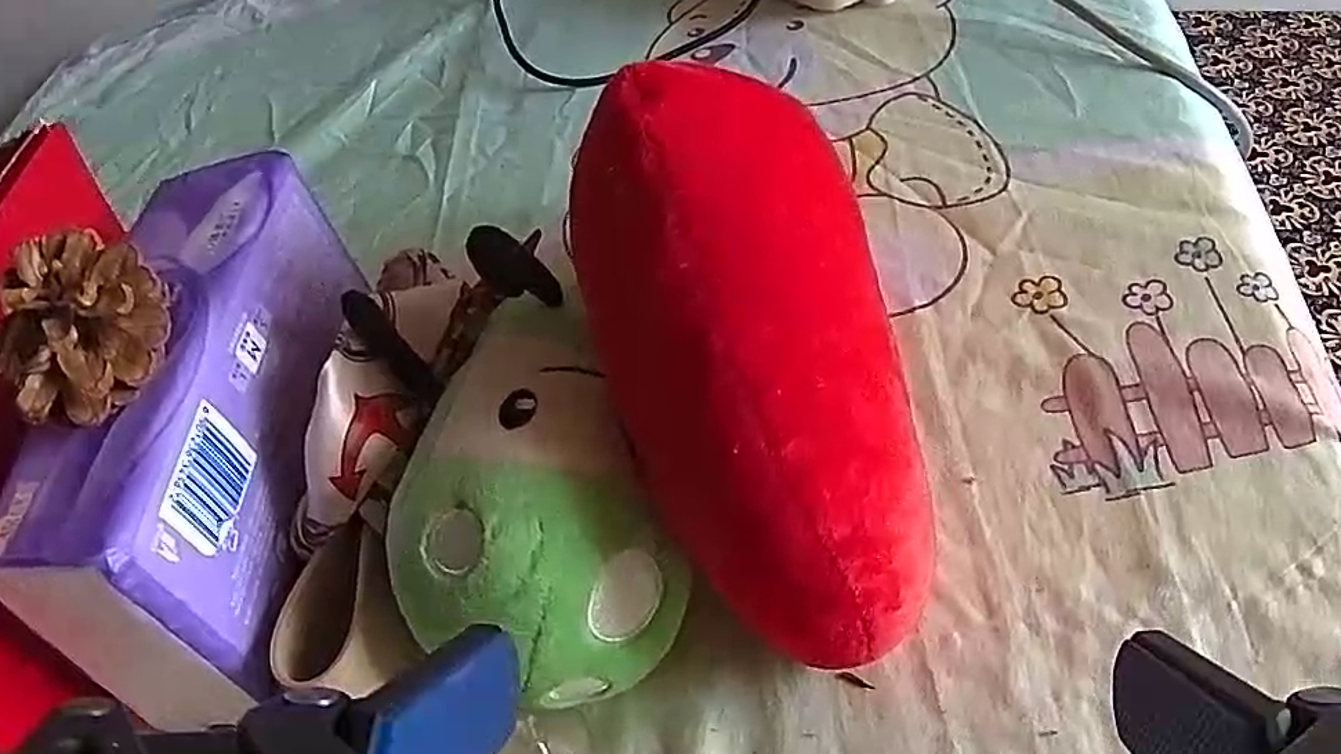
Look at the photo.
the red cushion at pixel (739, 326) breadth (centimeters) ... 6
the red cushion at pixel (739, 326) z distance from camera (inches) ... 8
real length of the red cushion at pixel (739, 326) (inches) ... 5
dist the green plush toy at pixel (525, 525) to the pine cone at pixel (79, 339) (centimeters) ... 12
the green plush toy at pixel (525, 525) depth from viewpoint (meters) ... 0.21
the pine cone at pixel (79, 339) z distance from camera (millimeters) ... 194
